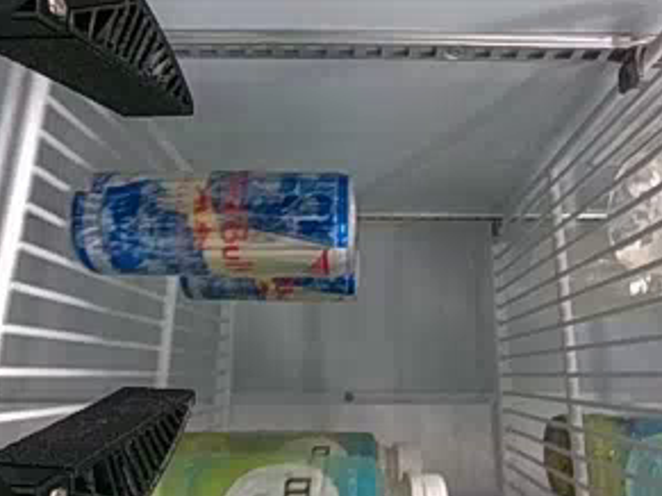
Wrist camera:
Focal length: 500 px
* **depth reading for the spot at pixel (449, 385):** 50.6 cm
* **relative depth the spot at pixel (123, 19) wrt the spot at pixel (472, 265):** -39.0 cm
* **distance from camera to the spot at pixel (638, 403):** 49.2 cm
